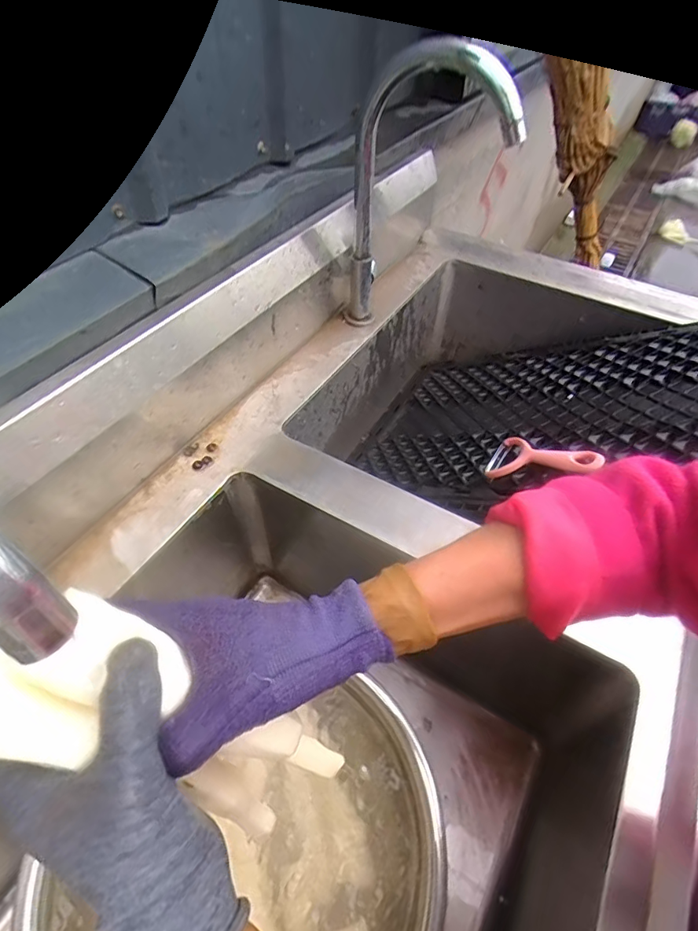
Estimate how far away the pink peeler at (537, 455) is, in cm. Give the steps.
Edges: (485, 467), (605, 459)
True span ~ 14.6 cm
Apparent span = sqrt((605 - 485)**2 + (467 - 459)**2) = 120 px
Focal length ~ 480 px
Distance from the camera = focal length * true span / apparent span = 480 * 14.6 / 120 = 58.4 cm
